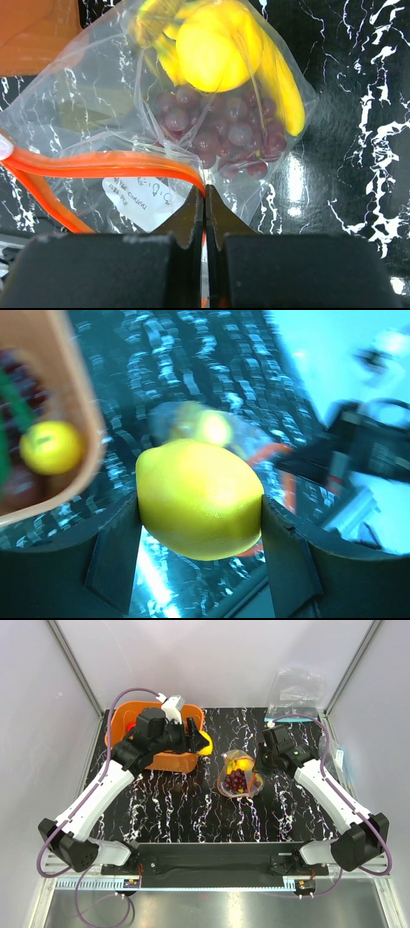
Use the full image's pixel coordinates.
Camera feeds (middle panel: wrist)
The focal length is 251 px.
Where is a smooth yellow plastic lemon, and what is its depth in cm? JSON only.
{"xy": [195, 496], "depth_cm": 11.5}
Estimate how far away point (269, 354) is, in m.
0.67
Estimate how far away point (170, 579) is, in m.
0.44
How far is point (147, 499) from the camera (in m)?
0.12
